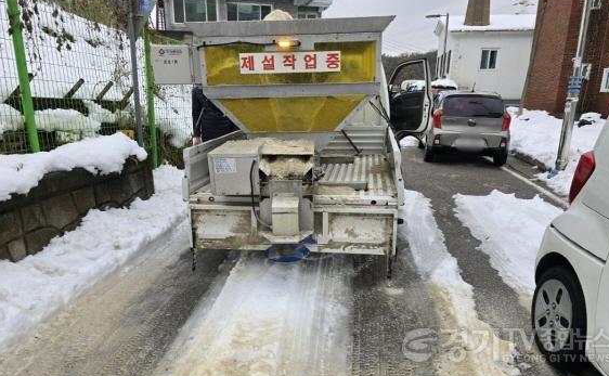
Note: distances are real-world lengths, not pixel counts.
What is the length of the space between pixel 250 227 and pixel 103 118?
3.91 m

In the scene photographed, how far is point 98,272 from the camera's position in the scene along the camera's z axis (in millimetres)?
3902

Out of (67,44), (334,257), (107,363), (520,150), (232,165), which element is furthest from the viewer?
(520,150)

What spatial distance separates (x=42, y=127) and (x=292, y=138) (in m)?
3.07

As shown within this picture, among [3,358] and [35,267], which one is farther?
[35,267]

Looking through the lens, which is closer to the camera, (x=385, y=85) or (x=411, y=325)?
(x=411, y=325)

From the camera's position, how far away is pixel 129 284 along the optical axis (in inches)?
155

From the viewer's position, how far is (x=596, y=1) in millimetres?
17290

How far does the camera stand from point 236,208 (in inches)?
150

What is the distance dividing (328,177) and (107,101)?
4129 millimetres

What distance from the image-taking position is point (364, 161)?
5.73 metres

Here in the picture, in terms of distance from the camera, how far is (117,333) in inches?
125

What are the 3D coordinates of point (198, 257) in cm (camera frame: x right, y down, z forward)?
(-113, 74, 458)

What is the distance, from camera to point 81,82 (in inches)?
238

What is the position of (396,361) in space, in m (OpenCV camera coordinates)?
(0.61, 1.16, 2.85)

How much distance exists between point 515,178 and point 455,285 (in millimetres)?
6065

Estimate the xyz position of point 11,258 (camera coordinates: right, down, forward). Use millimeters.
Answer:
(-2550, 613, 3739)

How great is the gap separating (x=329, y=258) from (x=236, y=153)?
5.24 ft

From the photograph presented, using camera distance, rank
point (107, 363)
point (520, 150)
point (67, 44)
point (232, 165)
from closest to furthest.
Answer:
point (107, 363), point (232, 165), point (67, 44), point (520, 150)

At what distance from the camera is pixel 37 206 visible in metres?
4.02

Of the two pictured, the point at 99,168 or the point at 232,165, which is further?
the point at 99,168

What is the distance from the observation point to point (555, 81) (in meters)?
19.4

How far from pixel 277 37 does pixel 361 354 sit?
9.29 feet
